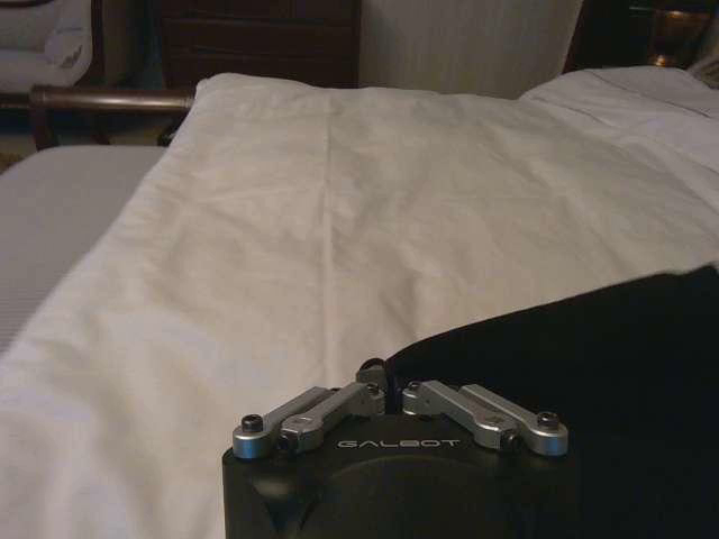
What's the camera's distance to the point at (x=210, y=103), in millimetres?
1066
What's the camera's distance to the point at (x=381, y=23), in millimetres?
2859
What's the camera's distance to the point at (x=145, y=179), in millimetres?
700
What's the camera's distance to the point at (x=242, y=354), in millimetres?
370
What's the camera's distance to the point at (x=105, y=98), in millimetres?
1267
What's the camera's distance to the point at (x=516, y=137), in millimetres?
944
